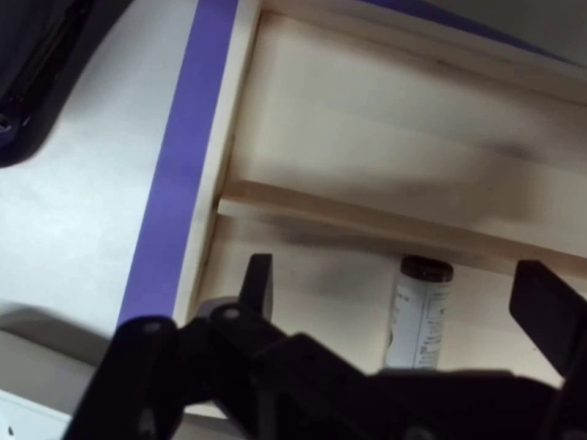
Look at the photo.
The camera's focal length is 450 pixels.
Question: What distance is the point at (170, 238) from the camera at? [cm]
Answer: 20.6 cm, roughly.

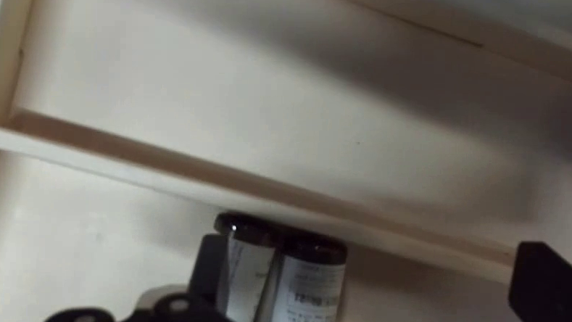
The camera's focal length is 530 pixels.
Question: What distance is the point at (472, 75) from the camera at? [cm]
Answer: 21.3 cm, roughly.

